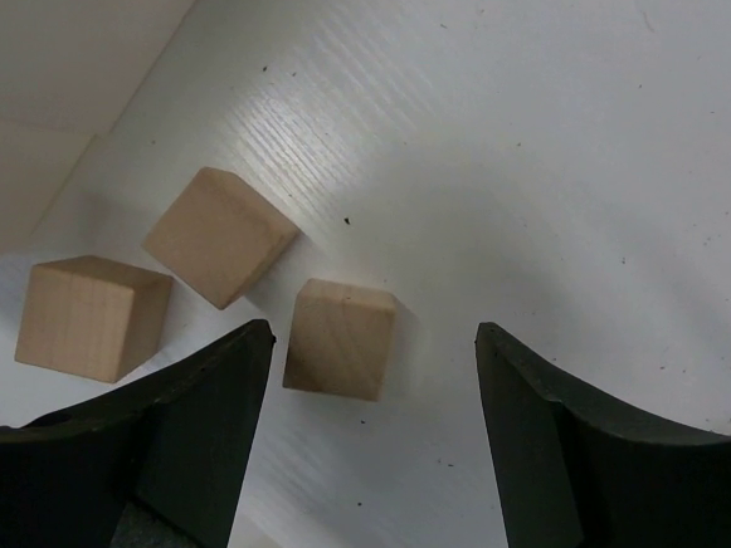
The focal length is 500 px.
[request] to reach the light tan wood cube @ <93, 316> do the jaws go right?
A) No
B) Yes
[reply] A
